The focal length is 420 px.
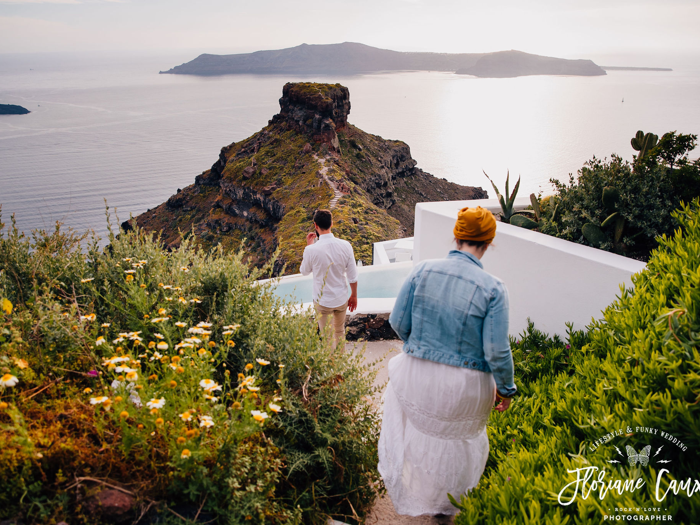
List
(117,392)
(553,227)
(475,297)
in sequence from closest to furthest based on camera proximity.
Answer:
(117,392) < (475,297) < (553,227)

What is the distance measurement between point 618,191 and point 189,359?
13.2 feet

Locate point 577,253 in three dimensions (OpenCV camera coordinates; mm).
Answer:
(1964, -77, 3677)

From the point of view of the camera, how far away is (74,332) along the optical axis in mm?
2060

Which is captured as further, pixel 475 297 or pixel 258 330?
pixel 258 330

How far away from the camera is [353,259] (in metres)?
4.16

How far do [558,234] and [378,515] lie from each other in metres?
3.20

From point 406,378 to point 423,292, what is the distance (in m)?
0.46

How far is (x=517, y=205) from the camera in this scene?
5.55 m

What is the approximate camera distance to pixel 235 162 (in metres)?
69.9

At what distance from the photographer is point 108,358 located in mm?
1953

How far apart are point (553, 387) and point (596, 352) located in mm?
402

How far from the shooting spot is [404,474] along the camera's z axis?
2224 mm

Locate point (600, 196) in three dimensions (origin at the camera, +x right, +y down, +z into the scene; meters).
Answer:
(2.42, -0.64, 4.11)

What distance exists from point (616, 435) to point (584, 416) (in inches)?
12.0

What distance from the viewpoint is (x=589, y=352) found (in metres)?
3.02

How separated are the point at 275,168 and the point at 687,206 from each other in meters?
63.5

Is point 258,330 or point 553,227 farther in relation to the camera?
point 553,227

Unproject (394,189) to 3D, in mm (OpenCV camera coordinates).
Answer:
(8342, -14055, 79936)

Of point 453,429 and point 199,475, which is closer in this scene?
point 199,475

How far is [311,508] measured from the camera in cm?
185

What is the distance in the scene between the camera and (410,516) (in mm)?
2347

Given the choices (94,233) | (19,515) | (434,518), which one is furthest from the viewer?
(94,233)
